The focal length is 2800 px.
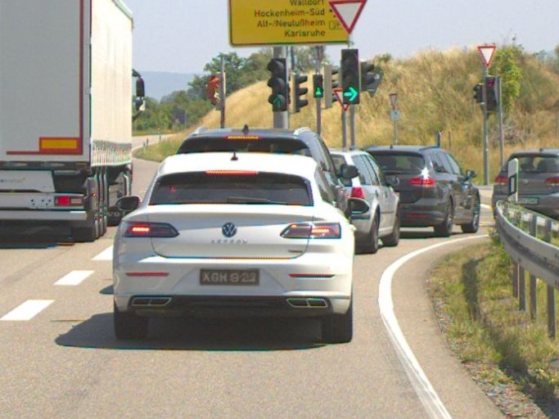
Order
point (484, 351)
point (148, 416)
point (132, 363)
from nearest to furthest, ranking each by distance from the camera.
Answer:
1. point (148, 416)
2. point (132, 363)
3. point (484, 351)

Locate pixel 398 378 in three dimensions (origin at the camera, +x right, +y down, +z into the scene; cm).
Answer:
(77, 109, 1819)

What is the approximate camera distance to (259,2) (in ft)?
197

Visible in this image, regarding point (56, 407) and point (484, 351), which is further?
point (484, 351)

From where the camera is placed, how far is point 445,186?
43547 mm

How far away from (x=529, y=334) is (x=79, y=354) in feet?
15.2

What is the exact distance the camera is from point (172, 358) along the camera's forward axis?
766 inches

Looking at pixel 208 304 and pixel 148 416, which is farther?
pixel 208 304

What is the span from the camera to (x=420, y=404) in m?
16.4

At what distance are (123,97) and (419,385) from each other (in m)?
21.8

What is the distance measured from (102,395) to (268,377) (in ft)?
5.58

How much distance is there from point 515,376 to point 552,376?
11.0 inches

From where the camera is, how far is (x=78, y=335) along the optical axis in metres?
21.8

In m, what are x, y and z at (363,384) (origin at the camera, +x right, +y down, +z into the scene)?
(0.54, 1.10, 17.86)

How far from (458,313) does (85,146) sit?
14953 millimetres

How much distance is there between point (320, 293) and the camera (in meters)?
20.4

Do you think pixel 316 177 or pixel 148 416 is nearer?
pixel 148 416

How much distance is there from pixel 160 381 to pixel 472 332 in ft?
16.8

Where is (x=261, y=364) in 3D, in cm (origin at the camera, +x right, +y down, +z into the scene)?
(-12, 106, 1928)

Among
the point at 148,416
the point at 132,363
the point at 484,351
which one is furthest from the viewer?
the point at 484,351

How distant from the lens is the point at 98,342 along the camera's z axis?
20965 millimetres

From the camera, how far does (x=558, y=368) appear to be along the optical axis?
1950 centimetres

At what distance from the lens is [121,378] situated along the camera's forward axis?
707 inches
